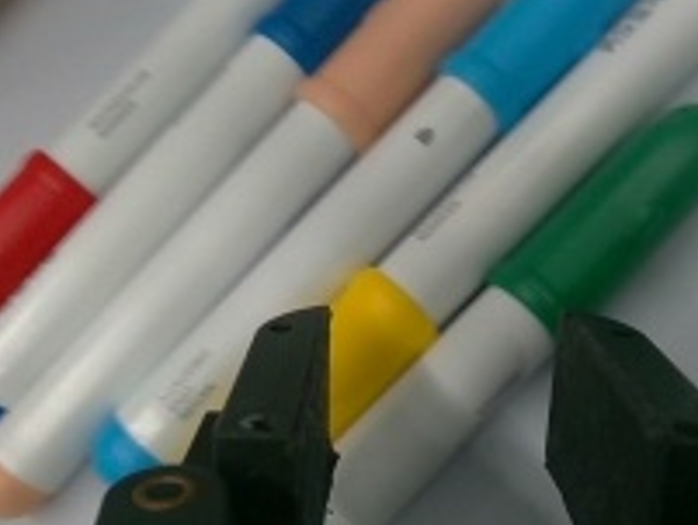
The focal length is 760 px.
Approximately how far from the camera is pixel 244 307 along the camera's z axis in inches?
4.90

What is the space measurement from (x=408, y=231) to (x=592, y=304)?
0.032 meters

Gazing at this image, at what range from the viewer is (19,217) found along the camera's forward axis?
0.138 metres

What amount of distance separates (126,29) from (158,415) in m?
0.088

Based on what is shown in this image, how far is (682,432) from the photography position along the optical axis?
0.069 meters

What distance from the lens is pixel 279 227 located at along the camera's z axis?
0.131 m

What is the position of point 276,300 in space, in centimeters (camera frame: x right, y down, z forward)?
(-1.2, 0.6, 12.4)

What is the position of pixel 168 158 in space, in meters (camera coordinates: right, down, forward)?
(-0.032, -0.018, 0.137)

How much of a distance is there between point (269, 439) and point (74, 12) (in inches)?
5.27

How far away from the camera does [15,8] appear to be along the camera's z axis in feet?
0.568

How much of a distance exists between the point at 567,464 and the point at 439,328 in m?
0.036

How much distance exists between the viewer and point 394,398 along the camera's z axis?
4.55 inches

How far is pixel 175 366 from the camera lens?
12.3cm

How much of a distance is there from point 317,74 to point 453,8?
27mm

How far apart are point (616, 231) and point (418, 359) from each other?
0.037 meters

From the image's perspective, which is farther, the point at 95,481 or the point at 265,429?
the point at 95,481

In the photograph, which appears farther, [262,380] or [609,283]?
[609,283]

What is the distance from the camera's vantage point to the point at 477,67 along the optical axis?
0.429 ft

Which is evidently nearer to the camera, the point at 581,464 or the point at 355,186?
the point at 581,464

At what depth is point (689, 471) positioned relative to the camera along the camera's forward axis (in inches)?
2.62

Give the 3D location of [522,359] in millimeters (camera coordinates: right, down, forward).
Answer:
(27, 15, 116)
